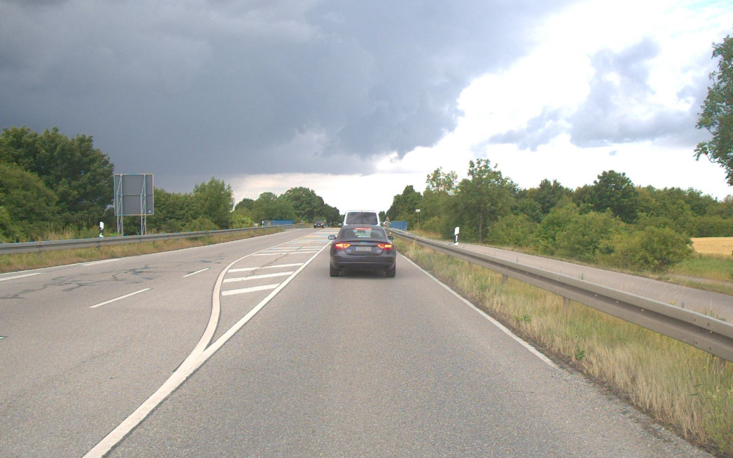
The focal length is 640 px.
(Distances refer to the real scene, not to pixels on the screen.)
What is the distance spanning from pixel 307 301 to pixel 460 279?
174 inches

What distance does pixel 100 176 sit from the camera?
47309 millimetres

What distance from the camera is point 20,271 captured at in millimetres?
17910

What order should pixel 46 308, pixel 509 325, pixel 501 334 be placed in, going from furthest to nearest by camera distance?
pixel 46 308
pixel 509 325
pixel 501 334

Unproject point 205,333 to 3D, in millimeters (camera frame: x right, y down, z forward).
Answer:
(-2176, 1340, 8722)

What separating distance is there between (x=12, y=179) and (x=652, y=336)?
40757mm

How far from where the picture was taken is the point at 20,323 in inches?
368

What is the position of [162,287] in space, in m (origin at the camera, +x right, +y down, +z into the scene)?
(-4.57, 1.24, 14.50)

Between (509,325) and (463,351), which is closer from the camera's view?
(463,351)

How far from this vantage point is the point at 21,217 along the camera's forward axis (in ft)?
122

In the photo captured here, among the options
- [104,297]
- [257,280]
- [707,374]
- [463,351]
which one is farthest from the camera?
[257,280]

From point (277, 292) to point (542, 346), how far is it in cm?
700

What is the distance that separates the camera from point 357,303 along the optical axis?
11986 millimetres

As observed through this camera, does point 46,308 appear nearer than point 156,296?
Yes

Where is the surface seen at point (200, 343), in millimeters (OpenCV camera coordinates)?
(-2045, 1345, 7980)

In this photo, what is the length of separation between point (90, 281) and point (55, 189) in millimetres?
34960

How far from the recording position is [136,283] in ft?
50.3

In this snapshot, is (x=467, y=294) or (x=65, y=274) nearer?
(x=467, y=294)

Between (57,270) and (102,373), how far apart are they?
1391 cm

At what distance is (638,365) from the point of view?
611 centimetres

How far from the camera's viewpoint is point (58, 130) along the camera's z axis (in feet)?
156

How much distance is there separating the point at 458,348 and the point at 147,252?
22.3 meters

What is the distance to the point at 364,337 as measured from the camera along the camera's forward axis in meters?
8.53
